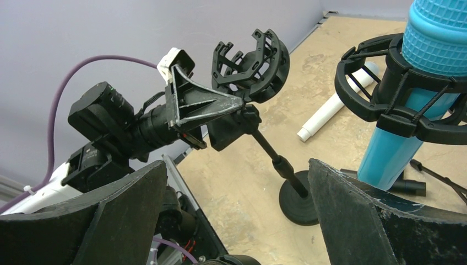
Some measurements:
If the end effector travels 0.04 m straight along where it's pointed, does it stop short of the microphone near (x=421, y=88)?
=> no
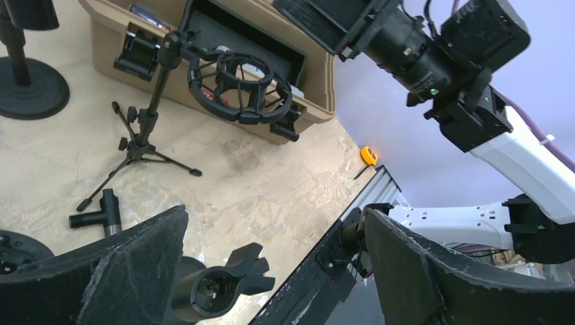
If the end effector travels 0.4 m straight along where it's pointed, does it stop short of the toolbox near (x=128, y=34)?
=> no
